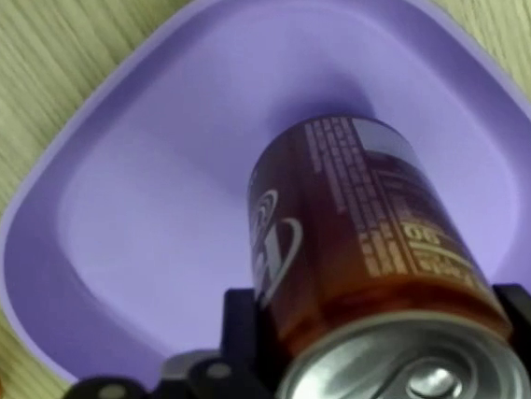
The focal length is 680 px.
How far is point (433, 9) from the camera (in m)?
0.187
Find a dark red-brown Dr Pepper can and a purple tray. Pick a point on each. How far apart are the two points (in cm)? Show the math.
Dark red-brown Dr Pepper can: at (378, 300), depth ≈ 13.3 cm
Purple tray: at (307, 41), depth ≈ 21.8 cm
Offset across the image ≈ 7.7 cm
Depth offset = 21.8 − 13.3 = 8.5 cm
Total distance = √(offset across the image² + depth offset²) = √(7.7² + 8.5²) = 11.5 cm
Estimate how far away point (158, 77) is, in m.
0.221
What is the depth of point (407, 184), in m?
0.170
